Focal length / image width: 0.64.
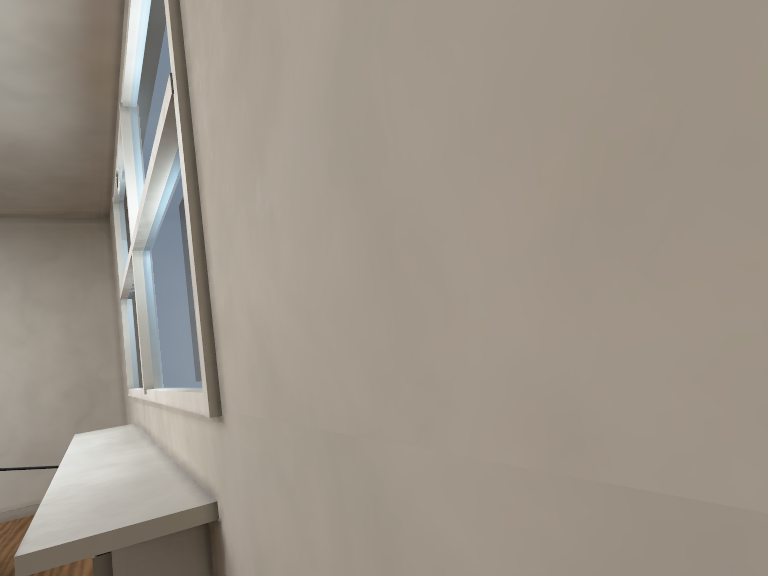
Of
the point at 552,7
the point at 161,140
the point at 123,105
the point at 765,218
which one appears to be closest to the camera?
the point at 765,218

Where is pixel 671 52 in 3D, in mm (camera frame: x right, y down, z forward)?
(122, -100, 210)

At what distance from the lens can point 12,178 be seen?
391.1 cm

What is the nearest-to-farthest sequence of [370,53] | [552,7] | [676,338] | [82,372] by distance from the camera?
1. [676,338]
2. [552,7]
3. [370,53]
4. [82,372]

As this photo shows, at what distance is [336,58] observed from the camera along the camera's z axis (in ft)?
1.566

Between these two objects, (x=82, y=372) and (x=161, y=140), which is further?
(x=82, y=372)

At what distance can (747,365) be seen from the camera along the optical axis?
193mm

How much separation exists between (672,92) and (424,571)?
1.236 feet

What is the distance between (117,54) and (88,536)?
2.508 m

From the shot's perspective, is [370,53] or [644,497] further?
[370,53]

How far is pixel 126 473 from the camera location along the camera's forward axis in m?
1.647

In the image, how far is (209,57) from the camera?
3.027ft

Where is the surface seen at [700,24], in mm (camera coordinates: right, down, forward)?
(127, -106, 199)

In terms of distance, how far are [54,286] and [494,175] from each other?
5.576 metres

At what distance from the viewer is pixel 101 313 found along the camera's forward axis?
4.978m

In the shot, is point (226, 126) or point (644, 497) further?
point (226, 126)

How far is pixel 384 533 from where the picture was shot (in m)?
0.455

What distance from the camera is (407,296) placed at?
0.397 m

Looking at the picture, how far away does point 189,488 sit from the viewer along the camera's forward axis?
1299 mm

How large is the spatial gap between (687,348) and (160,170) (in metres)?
1.614

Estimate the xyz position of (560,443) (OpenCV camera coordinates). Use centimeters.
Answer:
(9.7, 8.6, 27.4)

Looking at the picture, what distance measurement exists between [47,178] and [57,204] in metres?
0.664

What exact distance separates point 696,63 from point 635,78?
26 mm
